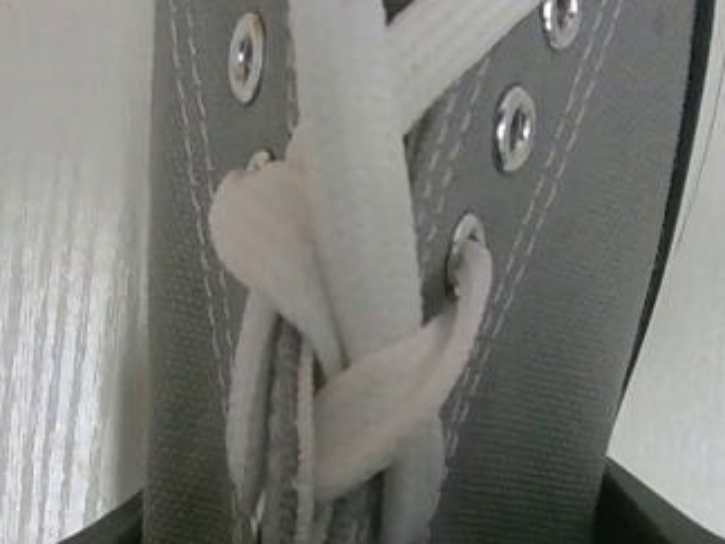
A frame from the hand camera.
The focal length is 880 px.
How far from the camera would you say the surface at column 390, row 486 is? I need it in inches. It's roughly 3.6 in from the lens.
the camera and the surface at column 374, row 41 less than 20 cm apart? yes
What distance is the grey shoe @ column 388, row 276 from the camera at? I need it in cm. 8.7 cm or so.
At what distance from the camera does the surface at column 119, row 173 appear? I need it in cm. 15.6 cm, roughly.
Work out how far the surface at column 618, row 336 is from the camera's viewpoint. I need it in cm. Approximately 11.6 cm.
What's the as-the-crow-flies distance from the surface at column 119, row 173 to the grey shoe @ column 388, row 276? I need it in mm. It comes to 84 mm.
